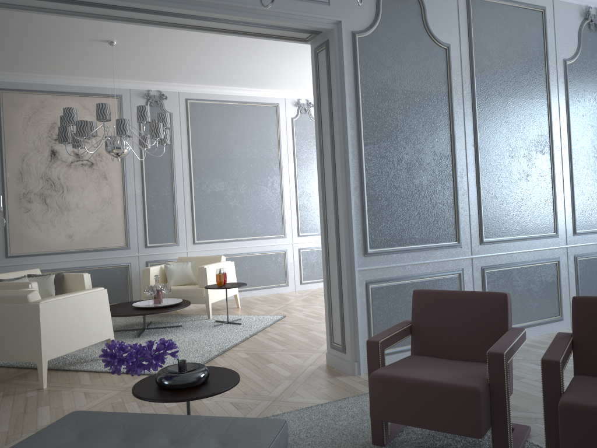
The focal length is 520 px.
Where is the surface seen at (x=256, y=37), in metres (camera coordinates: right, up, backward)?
(-0.27, 1.15, -3.33)

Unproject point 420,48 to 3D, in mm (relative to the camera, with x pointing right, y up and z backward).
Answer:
(835, 1146, -3551)

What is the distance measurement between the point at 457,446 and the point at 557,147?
2.86 m

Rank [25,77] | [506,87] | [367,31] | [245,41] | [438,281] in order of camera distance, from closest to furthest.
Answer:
[367,31] < [438,281] < [506,87] < [245,41] < [25,77]

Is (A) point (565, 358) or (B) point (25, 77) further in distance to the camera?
(B) point (25, 77)

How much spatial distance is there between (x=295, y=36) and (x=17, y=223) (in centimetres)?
401

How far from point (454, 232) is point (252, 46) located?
2849mm

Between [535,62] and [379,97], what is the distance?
1.55 meters

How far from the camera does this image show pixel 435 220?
357 cm

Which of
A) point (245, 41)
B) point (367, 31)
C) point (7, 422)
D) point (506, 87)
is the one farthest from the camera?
point (245, 41)

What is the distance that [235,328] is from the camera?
15.8 feet

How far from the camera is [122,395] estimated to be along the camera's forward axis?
10.2 feet

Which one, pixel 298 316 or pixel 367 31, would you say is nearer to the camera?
pixel 367 31

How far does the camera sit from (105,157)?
19.9 feet

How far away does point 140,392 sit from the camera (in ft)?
6.31

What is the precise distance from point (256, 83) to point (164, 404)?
4.60 meters

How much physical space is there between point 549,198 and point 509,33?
4.30 ft

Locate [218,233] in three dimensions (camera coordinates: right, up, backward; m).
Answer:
(-1.02, -0.23, -6.65)

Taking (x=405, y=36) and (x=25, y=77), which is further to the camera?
(x=25, y=77)

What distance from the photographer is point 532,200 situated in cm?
400

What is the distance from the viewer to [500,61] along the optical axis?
3.89 metres

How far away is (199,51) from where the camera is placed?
5243mm

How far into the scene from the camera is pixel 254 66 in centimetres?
584
